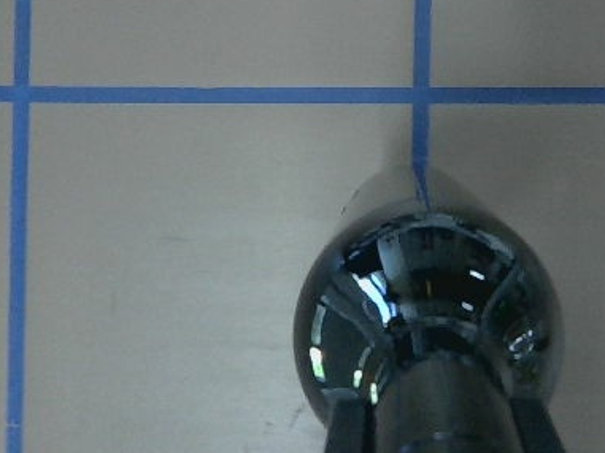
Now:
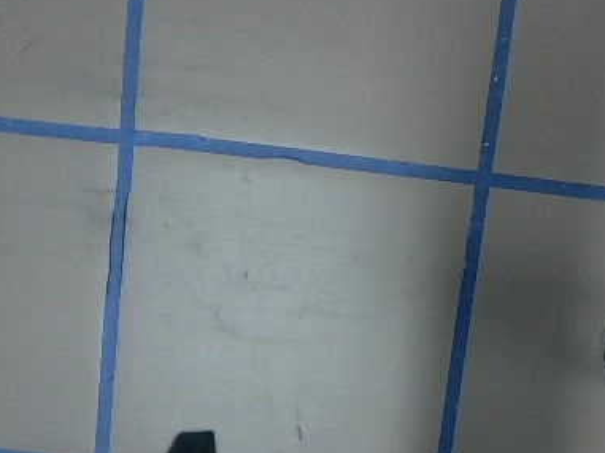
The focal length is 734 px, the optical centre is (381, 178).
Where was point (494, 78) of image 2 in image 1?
out of view
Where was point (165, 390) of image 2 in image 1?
out of view
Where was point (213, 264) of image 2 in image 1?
out of view
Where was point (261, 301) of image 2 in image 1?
out of view
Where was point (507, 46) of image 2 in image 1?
out of view
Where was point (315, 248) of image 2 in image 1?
out of view
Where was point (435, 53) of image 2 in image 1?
out of view
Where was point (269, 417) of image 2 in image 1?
out of view
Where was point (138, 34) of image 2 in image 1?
hidden
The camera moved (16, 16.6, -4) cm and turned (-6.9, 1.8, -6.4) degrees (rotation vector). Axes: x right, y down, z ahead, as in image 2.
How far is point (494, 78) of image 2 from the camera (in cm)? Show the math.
Match in image 1: out of view, so can't triangulate
Depth ≈ 48.4 cm
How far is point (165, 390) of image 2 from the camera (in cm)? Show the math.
Match in image 1: out of view, so can't triangulate
Depth ≈ 51.4 cm
